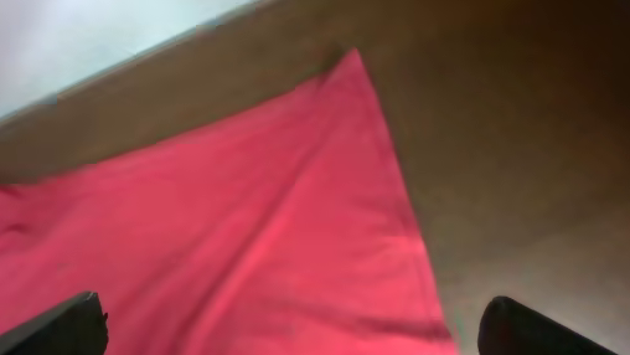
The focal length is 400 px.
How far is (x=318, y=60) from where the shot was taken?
1.729 ft

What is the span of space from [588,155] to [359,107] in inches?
10.71

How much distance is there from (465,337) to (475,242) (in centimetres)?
10.3

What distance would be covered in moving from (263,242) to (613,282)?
0.387 metres

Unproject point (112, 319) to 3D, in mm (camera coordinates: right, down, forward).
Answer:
(-244, 171, 472)

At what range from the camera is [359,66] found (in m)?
0.522

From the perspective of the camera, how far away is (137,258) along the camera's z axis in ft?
1.593

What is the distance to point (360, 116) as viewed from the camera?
1.667ft

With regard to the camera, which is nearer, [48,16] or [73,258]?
[48,16]

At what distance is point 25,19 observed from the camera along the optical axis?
392 millimetres

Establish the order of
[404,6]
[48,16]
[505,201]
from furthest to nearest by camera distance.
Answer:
[404,6]
[505,201]
[48,16]

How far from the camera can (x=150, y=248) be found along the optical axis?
487 mm

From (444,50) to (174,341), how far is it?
1.601 feet

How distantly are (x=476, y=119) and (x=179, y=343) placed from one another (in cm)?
44.3

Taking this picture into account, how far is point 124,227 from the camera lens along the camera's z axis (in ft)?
1.621

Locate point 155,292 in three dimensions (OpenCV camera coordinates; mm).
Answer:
(-192, 138, 476)

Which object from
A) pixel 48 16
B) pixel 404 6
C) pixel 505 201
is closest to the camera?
pixel 48 16

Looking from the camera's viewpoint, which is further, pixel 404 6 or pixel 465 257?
pixel 404 6

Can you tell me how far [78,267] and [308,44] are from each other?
0.410 m

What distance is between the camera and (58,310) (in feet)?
0.254

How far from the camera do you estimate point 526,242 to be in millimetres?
468

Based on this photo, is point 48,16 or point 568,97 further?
point 568,97

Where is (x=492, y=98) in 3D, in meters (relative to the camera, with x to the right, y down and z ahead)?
(0.218, -0.097, 0.504)
